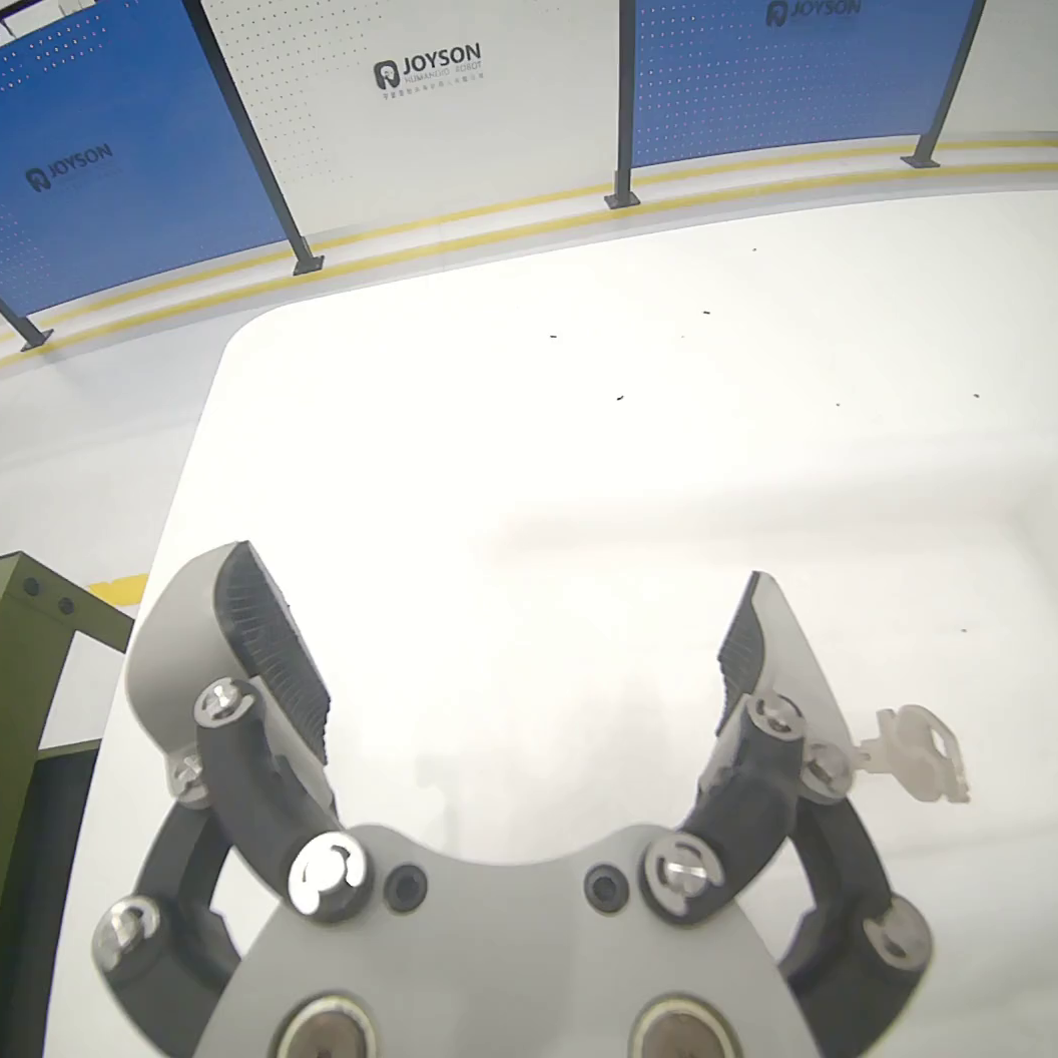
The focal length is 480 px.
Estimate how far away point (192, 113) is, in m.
1.68
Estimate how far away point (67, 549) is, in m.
1.46
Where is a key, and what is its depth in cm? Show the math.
Position in the image: (915, 753)
Endpoints: (879, 732), (966, 777)
Apparent size = √((966 − 879)² + (777 − 732)²) = 98 px
Real size ≈ 2.8 cm
Depth = focal length × real size / apparent size = 480 × 2.8 / 98 = 13.7 cm
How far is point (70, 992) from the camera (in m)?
0.15
